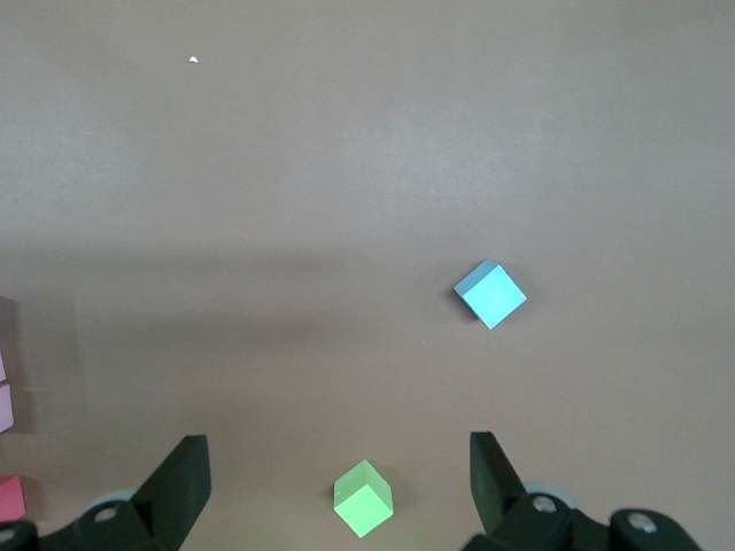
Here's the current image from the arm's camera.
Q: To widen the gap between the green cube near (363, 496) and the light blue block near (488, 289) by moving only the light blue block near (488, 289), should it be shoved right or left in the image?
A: Right
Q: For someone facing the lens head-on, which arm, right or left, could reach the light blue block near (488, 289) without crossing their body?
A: Left
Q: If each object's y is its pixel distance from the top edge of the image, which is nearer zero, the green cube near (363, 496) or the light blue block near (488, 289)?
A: The light blue block
